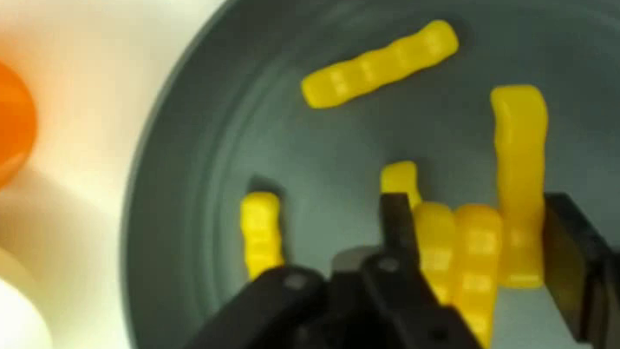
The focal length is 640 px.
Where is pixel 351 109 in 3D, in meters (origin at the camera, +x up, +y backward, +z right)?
(0.022, -0.219, 0.015)

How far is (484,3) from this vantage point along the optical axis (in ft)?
0.671

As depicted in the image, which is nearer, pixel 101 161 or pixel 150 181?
pixel 150 181

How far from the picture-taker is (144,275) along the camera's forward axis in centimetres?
21.4

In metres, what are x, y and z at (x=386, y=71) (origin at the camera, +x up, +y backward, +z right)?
(0.034, -0.205, 0.025)

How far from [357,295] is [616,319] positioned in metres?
0.047

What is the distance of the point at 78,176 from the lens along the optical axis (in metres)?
0.242

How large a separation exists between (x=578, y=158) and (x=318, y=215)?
0.305 ft

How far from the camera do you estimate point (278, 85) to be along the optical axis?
21.7 cm

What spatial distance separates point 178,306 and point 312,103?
8.4 centimetres

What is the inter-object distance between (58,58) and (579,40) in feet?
0.593

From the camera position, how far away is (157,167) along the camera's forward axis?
20.7cm

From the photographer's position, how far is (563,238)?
0.466ft

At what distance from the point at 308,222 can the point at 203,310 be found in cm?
4.9

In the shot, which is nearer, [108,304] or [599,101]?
[599,101]

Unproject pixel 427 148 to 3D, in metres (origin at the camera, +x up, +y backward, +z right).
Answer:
(0.009, -0.219, 0.041)

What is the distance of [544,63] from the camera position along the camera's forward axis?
0.207m

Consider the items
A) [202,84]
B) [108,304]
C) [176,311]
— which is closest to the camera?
[202,84]

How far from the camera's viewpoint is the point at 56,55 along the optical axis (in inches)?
9.14

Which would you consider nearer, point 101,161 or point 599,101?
point 599,101

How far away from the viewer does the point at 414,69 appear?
0.677 ft

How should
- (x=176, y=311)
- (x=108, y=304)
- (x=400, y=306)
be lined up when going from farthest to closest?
1. (x=108, y=304)
2. (x=176, y=311)
3. (x=400, y=306)

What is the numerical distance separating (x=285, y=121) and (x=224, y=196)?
3.5cm
